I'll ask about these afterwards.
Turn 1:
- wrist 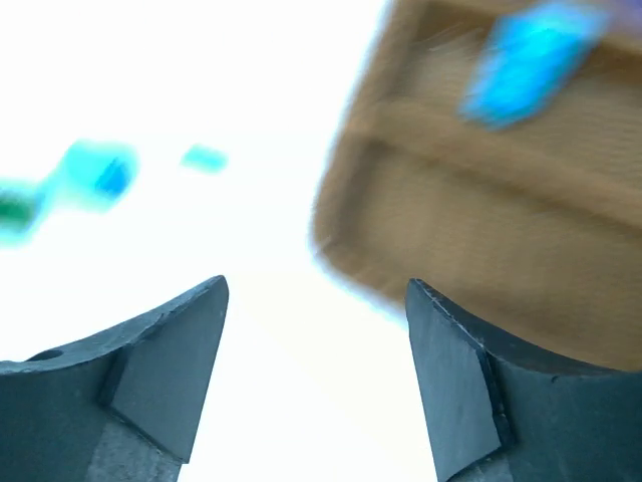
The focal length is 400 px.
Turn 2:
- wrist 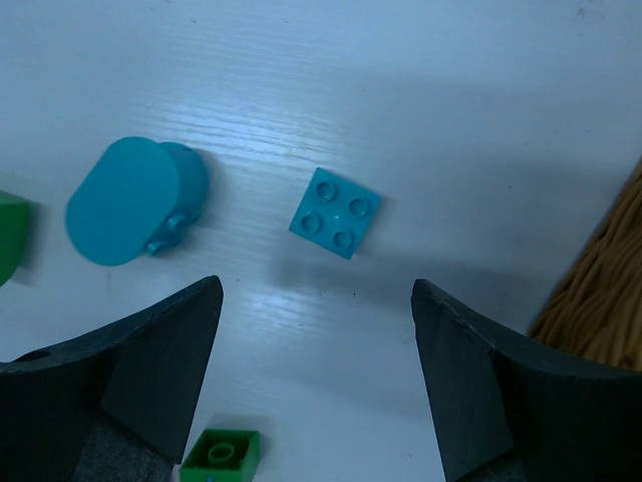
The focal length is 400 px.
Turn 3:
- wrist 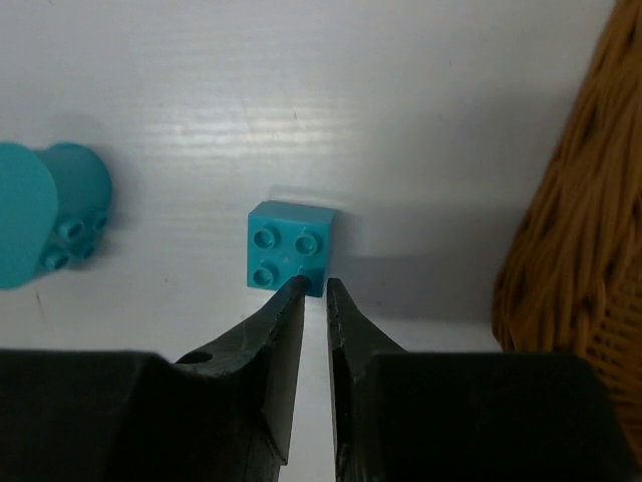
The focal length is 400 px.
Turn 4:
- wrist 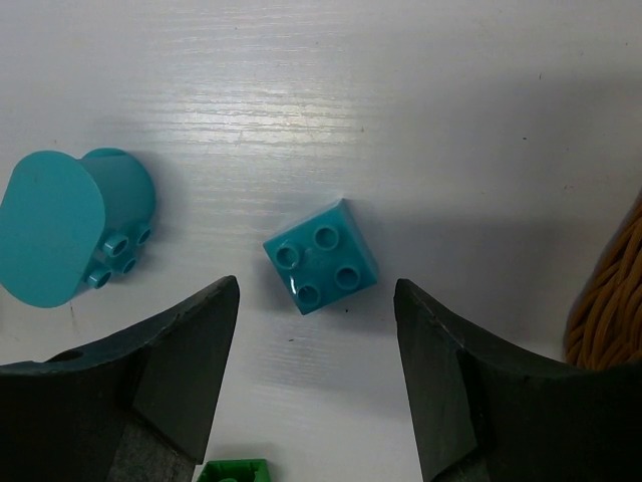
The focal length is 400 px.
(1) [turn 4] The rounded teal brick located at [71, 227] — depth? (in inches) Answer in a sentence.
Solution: The rounded teal brick located at [71, 227] sits about 5.3 inches away.
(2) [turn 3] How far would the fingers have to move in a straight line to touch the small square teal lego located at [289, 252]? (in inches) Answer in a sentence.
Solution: It's 0.7 inches.
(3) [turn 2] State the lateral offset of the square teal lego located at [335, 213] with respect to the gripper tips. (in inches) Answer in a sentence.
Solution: It comes to 0.3 inches right.
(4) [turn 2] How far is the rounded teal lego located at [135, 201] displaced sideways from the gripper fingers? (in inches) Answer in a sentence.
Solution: I'd say 3.0 inches left.
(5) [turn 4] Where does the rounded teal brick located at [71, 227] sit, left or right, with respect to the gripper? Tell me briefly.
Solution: Left, judging by the image.
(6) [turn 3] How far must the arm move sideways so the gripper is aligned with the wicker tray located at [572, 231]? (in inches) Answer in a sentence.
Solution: That's 2.8 inches right.
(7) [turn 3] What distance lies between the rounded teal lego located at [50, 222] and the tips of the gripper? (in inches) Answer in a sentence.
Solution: The gap is 4.0 inches.
